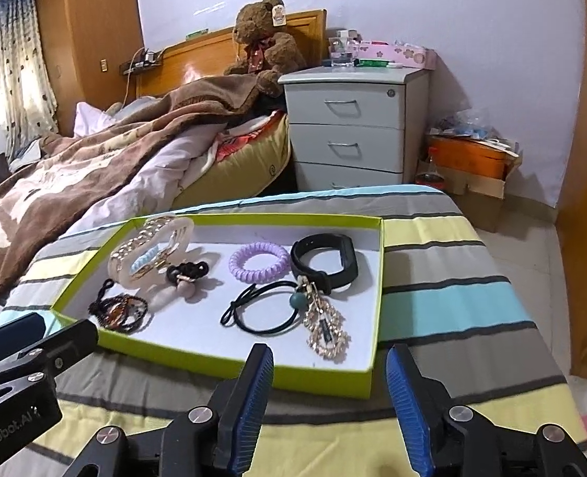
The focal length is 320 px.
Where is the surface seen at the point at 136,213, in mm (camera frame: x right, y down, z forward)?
(-343, -61, 644)

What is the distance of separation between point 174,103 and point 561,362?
1.573 m

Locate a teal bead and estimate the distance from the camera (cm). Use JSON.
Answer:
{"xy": [298, 301], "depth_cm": 22.6}

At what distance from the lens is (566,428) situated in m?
0.114

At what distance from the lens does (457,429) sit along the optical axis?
6.2 centimetres

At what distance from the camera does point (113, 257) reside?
0.827 ft

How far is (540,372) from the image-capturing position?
152mm

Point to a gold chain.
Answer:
(327, 335)

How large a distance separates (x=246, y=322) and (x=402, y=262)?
0.457ft

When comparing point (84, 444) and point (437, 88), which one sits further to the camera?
point (437, 88)

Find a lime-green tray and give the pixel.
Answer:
(236, 369)

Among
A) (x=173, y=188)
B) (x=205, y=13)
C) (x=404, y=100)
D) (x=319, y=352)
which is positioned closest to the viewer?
(x=319, y=352)

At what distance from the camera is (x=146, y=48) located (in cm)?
184.1

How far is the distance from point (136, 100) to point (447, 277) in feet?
7.659

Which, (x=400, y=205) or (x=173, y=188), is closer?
(x=400, y=205)

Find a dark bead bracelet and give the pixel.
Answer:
(121, 311)

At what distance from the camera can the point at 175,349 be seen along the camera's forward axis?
18.0cm

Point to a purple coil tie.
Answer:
[260,262]

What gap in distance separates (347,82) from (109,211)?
0.714 meters

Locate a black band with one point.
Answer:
[325, 254]

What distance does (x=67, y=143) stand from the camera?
4.856ft

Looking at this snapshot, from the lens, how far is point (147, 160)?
0.767m

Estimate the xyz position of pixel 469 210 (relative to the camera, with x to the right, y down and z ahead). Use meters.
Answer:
(0.645, -0.117, 1.067)
